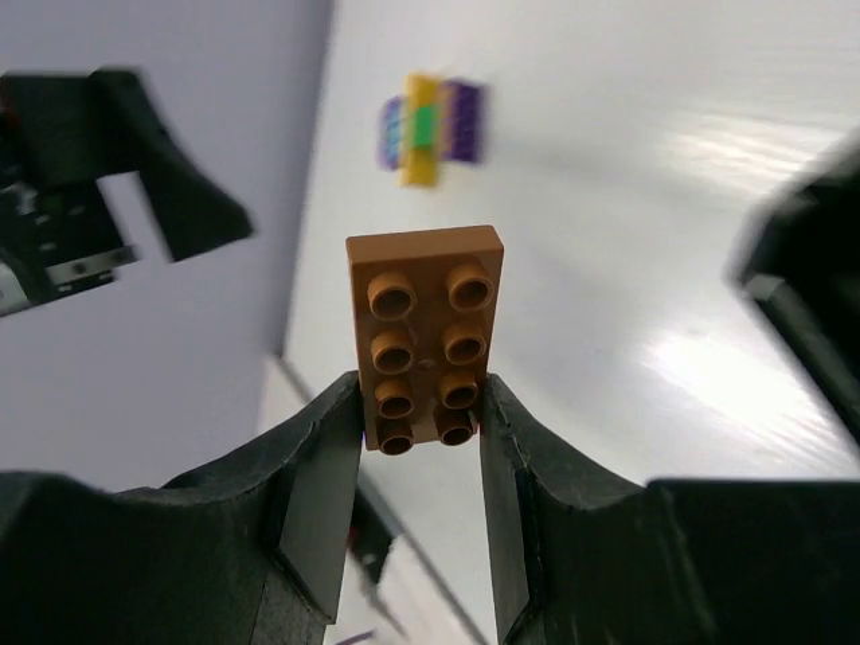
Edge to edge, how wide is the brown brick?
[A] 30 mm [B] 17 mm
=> A
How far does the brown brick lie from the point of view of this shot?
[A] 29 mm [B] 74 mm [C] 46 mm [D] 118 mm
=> D
